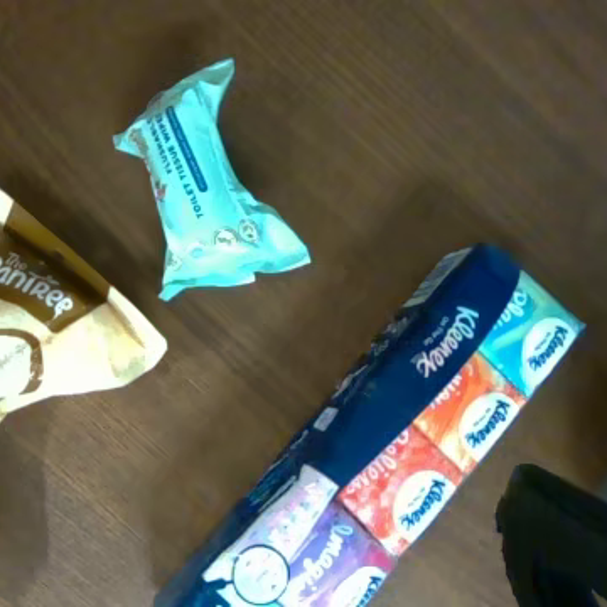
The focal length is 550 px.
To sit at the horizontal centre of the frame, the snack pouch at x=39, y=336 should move right.
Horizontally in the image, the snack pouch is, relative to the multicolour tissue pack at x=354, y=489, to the left.
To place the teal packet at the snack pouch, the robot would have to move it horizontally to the left in the image.
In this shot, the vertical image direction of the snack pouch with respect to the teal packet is down.
